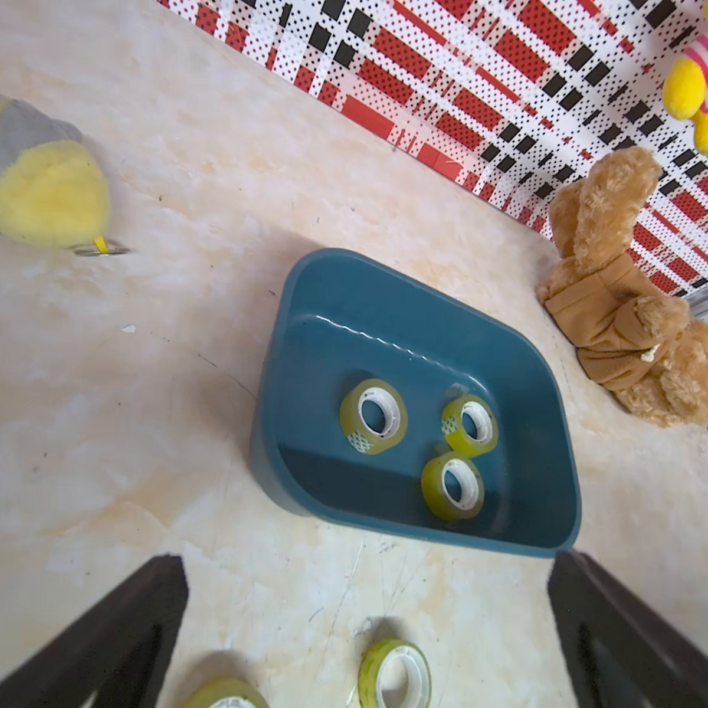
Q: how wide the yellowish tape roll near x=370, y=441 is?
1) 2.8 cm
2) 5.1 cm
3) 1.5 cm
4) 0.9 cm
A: 2)
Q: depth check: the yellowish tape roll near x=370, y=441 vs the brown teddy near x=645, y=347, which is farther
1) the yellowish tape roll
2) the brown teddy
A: 2)
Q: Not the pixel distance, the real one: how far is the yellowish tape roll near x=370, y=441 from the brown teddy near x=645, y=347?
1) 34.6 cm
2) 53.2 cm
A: 1)
